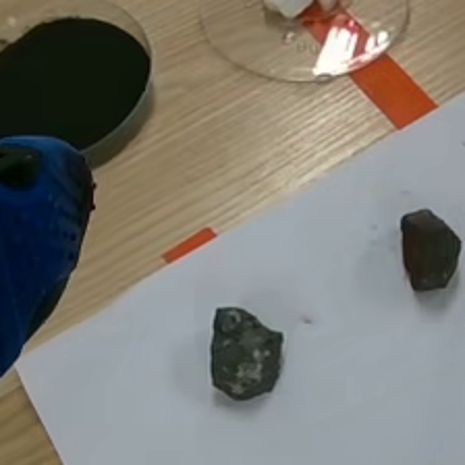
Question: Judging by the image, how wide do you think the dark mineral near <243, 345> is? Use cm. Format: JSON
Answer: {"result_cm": 2.2}

